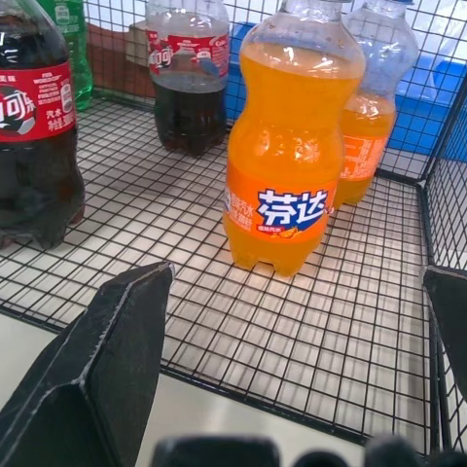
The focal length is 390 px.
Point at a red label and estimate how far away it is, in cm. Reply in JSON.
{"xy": [11, 106], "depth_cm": 17.6}
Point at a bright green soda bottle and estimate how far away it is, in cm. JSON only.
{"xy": [82, 73], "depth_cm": 35.7}
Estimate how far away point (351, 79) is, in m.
0.183
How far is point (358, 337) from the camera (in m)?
0.213
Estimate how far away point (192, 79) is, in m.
0.301
